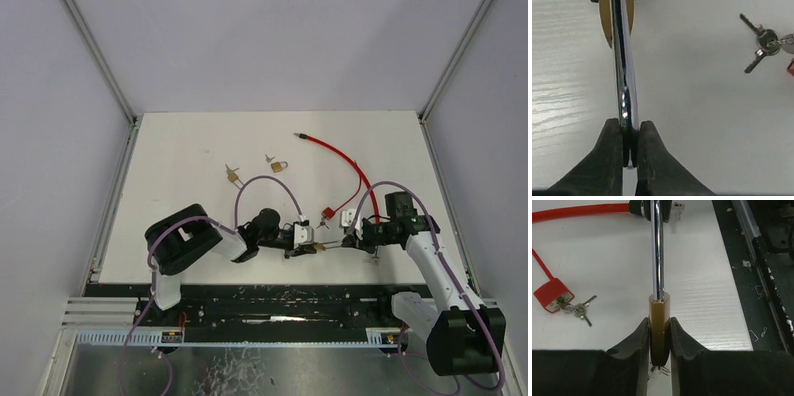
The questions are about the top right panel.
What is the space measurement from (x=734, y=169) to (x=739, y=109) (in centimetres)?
4.0

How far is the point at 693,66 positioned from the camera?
9.63 inches

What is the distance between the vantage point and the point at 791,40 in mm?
251

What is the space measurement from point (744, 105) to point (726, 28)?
5.3cm

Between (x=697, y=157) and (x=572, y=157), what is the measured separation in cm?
8.1

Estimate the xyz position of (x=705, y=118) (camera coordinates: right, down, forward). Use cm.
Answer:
(2.8, 1.3, 24.6)

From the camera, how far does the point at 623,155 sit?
10.4 cm

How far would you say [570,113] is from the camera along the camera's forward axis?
0.231 m

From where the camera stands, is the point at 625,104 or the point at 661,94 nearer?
the point at 625,104

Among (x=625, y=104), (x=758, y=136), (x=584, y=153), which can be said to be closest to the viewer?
(x=625, y=104)

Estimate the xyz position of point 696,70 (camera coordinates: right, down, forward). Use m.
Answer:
(0.022, -0.018, 0.245)

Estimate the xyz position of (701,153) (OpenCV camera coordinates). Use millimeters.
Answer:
(25, 36, 246)

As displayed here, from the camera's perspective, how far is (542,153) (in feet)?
0.747

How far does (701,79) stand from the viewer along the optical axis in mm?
246

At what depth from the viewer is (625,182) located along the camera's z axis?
0.285ft

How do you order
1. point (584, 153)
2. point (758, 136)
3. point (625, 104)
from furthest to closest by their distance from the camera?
1. point (758, 136)
2. point (584, 153)
3. point (625, 104)

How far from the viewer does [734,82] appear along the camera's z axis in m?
0.250

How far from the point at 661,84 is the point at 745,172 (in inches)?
3.21

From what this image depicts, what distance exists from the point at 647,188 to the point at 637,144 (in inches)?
1.48

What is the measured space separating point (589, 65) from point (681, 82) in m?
0.061

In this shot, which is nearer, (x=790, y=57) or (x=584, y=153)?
(x=584, y=153)

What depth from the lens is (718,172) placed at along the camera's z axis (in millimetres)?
248

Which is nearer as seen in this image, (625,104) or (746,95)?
(625,104)
